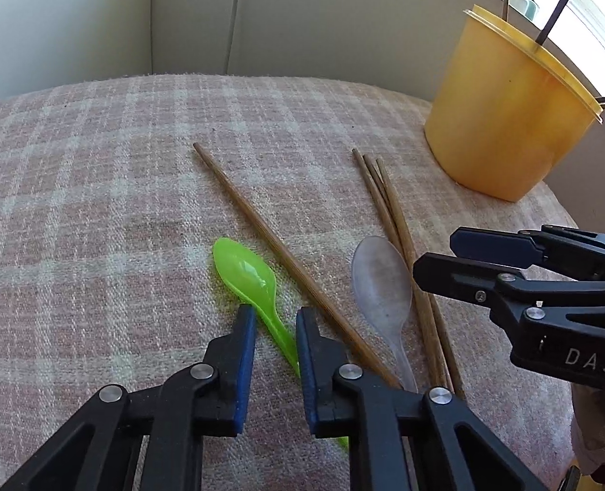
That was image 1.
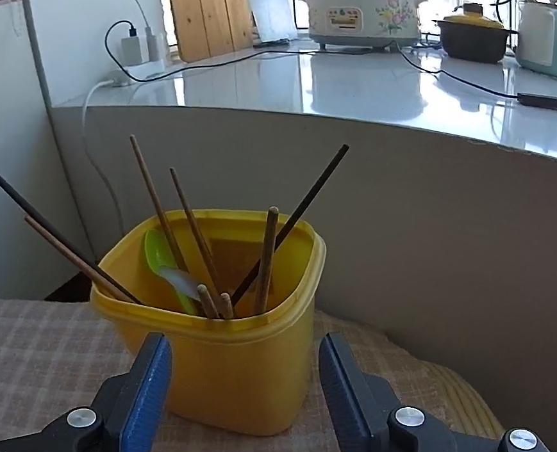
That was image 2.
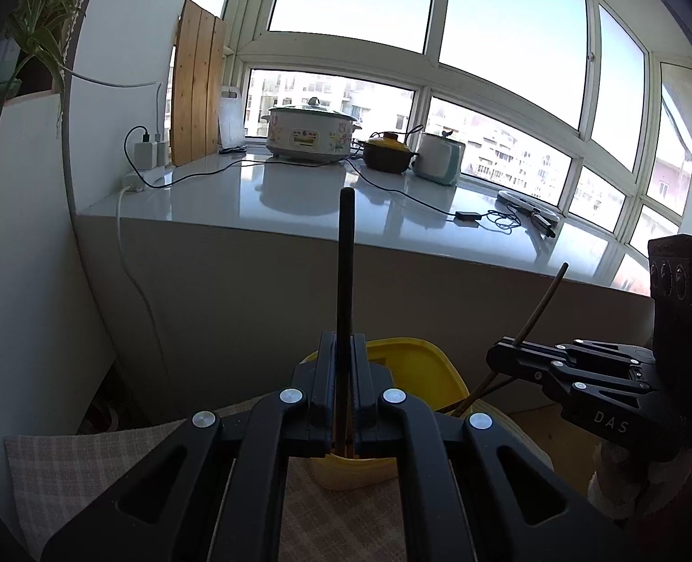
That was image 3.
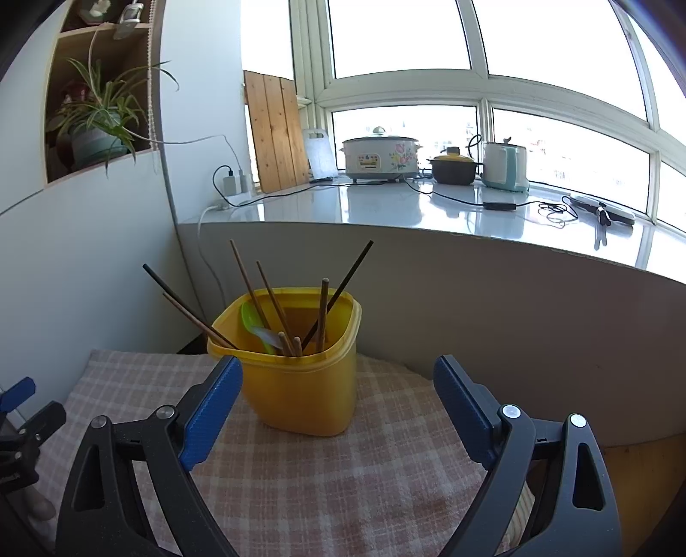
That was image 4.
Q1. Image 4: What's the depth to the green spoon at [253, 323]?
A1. 30 cm.

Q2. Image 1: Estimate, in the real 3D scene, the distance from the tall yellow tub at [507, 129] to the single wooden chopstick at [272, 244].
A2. 19 cm.

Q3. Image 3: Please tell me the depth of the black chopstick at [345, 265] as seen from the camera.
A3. 9 cm.

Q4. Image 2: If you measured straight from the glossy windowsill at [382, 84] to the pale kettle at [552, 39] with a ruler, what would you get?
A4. 44 cm.

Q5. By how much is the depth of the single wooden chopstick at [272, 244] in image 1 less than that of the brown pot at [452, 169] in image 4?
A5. 57 cm.

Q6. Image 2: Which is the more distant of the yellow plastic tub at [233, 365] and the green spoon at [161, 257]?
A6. The green spoon.

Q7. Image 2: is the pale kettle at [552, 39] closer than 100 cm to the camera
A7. Yep.

